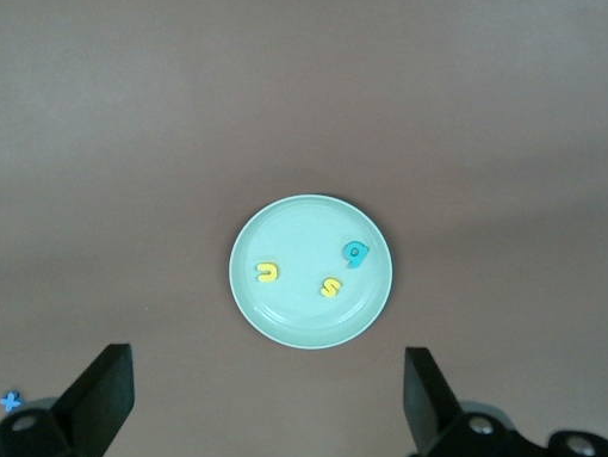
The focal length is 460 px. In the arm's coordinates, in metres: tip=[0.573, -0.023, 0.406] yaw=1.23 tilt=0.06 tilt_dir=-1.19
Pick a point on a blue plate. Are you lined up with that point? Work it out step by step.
Blue plate: pixel (309, 264)
Where the gripper would land: (305, 187)
Gap right in the image ≈ 0.004 m
Gap up in the image ≈ -0.097 m
Image right, in the arm's axes = (cos(yaw), sin(yaw)) = (cos(1.23), sin(1.23)) = (0.334, 0.942)
Image up, in the arm's axes = (-sin(yaw), cos(yaw)) = (-0.942, 0.334)
Move = gap right × image right + gap up × image up = 0.004 × (0.334, 0.942) + (-0.097) × (-0.942, 0.334) = (0.093, -0.029) m
New position = tip + move = (0.573, -0.023) + (0.093, -0.029) = (0.666, -0.052) m
Distance to move = √(0.093² + (-0.029)²) = 0.097 m
Lined up (within 0.02 m)? 0.097 ≥ 0.02, so no
